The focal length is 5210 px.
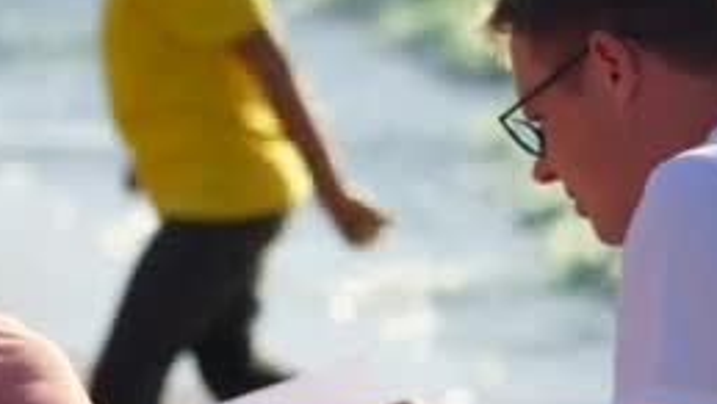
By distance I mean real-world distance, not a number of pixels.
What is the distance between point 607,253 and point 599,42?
9.56 metres

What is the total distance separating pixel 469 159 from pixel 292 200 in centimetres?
821

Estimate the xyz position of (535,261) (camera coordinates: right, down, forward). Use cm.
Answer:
(51, 17, 1500)

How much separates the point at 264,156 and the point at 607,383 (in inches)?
140

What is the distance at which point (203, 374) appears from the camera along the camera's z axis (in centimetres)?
945

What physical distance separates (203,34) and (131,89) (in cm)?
29

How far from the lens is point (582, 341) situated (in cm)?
1335

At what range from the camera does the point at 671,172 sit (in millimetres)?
4708

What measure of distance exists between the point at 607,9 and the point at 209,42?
387 centimetres

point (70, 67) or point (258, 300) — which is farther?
point (70, 67)

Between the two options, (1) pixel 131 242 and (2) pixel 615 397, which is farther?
(1) pixel 131 242

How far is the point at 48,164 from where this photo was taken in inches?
655

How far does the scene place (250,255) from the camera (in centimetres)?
915

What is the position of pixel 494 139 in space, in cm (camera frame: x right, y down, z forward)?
(46, -21, 1770)

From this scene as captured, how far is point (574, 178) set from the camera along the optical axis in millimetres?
5325

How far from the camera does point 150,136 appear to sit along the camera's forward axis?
9.15 meters

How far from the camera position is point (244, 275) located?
30.1 ft

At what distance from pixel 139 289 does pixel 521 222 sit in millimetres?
6844

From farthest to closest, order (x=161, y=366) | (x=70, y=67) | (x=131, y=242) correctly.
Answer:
(x=70, y=67), (x=131, y=242), (x=161, y=366)

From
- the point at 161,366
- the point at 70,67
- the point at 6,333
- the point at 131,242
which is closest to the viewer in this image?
the point at 6,333

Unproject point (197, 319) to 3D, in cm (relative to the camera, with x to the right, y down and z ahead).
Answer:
(-28, 20, 906)

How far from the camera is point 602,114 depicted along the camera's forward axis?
521 cm
